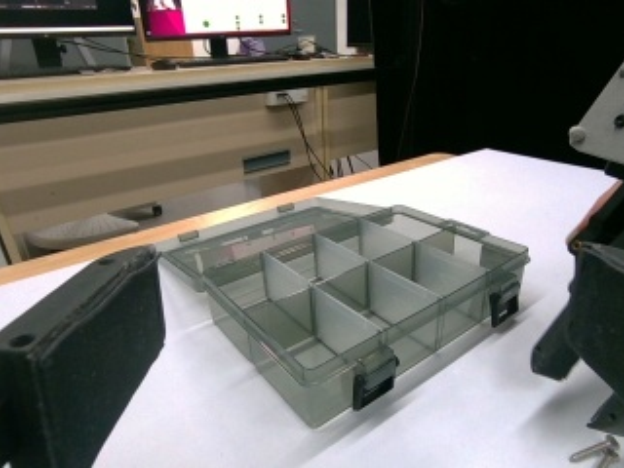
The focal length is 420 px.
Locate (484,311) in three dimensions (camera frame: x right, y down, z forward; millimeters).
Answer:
(115, 51, 279)

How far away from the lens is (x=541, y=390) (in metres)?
0.230

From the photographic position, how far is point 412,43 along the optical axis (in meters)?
1.305

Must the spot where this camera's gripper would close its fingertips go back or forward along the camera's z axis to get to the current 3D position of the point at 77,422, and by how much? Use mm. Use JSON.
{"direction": "back", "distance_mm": 51}

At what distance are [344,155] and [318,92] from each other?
26.9 cm

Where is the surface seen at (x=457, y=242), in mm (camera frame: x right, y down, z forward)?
(116, 7, 334)

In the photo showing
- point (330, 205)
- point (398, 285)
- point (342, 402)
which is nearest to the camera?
point (342, 402)

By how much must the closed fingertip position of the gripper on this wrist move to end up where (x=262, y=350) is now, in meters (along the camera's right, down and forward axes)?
(-0.039, 0.057, 0.123)

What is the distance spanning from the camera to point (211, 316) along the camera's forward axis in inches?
12.34

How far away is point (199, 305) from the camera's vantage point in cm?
32.8

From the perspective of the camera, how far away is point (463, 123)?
3.958 ft

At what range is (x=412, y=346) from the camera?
24.3cm

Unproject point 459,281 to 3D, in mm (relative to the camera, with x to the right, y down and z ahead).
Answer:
(100, 33, 287)

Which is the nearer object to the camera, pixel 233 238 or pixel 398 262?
pixel 398 262

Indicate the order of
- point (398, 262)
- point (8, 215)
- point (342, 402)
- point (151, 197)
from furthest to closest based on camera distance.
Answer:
point (151, 197), point (8, 215), point (398, 262), point (342, 402)

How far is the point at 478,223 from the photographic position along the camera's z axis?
0.442m

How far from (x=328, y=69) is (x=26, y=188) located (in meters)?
0.975

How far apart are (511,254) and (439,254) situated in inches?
2.04

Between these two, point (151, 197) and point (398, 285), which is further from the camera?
point (151, 197)

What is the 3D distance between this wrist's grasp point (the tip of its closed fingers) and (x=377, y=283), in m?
0.181

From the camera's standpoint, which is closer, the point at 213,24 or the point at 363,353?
the point at 363,353

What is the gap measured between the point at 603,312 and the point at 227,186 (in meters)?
1.594

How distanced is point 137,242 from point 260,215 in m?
0.149

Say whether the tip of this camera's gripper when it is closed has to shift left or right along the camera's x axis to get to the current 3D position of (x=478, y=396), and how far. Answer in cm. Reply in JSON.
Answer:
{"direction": "right", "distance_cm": 8.0}

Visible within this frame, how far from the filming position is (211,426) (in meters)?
0.222

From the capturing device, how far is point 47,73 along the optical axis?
1344 mm

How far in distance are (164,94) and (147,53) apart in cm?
88.7
